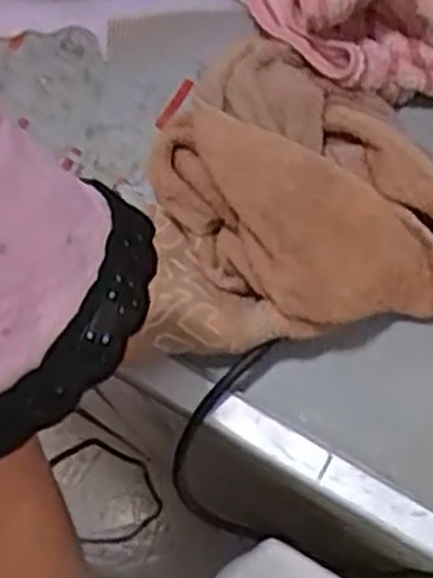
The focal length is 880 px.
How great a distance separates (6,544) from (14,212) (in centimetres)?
17.1

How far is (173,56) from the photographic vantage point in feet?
1.95

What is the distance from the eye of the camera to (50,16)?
60.9cm

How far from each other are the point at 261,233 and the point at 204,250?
5.7 cm

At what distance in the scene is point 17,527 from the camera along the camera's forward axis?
0.40 meters

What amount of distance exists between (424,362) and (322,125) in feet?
0.53

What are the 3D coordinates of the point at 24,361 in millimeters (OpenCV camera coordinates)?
(-71, 27, 328)

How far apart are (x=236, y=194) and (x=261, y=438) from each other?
14.4 cm

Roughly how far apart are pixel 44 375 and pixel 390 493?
0.25 m

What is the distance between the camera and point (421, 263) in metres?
0.52

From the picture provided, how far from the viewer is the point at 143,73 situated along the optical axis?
1.957 feet

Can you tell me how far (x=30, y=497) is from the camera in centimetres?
39.8

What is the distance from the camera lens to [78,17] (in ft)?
1.99

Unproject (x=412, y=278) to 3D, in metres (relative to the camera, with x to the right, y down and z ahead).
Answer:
(0.117, -0.006, 0.519)

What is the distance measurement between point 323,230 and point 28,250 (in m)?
0.23

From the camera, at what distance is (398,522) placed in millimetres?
496

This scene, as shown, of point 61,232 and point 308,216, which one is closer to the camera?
point 61,232

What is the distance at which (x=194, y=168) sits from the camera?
1.722 ft

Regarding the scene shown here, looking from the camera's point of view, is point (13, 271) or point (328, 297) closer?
point (13, 271)

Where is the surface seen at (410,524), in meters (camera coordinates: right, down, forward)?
(0.111, 0.135, 0.497)

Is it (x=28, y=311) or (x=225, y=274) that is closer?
(x=28, y=311)
